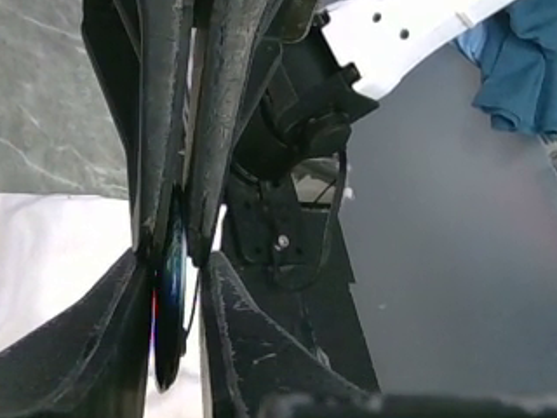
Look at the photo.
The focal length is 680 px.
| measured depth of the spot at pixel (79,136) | 51 centimeters |
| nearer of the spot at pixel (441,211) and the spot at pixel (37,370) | the spot at pixel (37,370) |
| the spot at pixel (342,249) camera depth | 60 centimeters |
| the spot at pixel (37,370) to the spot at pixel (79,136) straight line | 46 centimeters |
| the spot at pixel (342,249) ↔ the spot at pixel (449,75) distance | 34 centimeters |
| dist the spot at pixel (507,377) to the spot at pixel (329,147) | 30 centimeters |
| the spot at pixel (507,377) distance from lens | 65 centimeters |
